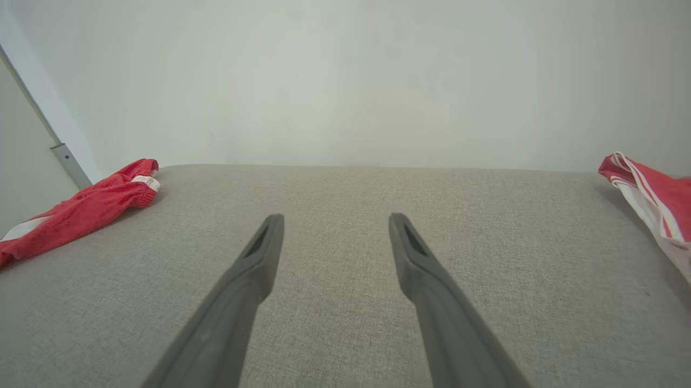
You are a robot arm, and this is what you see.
Input: What's the camera depth reading for pixel 299,236, in cm? Tell me briefly.
Output: Close to 24.7 cm.
Input: What's the camera depth reading for pixel 268,269, in cm? Tell me briefly.
Output: Close to 8.2 cm.
Input: What's the camera depth reading for pixel 446,51, in cm? Tell me briefly.
Output: Close to 41.5 cm.
Input: What's the camera depth reading for pixel 346,116, in cm? Tell me briefly.
Output: Close to 52.6 cm.
Input: What's the camera depth reading for pixel 579,233, in cm? Tell me briefly.
Output: Close to 20.7 cm.
Input: What's the camera depth reading for pixel 134,344, in cm? Tell me briefly.
Output: Close to 17.7 cm.
Input: What's the camera's distance to pixel 451,130, in cm? Tell me briefly.
Output: Maybe 47.2 cm.
Input: Tell me how far it is between pixel 446,51 and pixel 299,236. (in cm) Tell me briefly.
Output: 37.3 cm or so.
